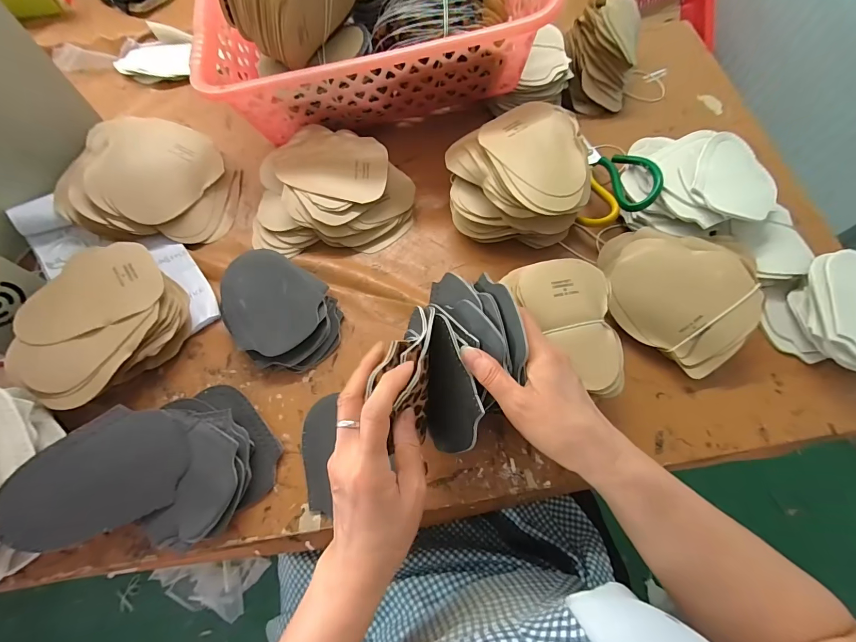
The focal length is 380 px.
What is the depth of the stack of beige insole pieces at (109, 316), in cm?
39.5
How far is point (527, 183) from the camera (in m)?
0.40
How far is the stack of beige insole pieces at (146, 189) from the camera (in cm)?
46.5
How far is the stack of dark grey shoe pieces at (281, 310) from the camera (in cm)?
42.3
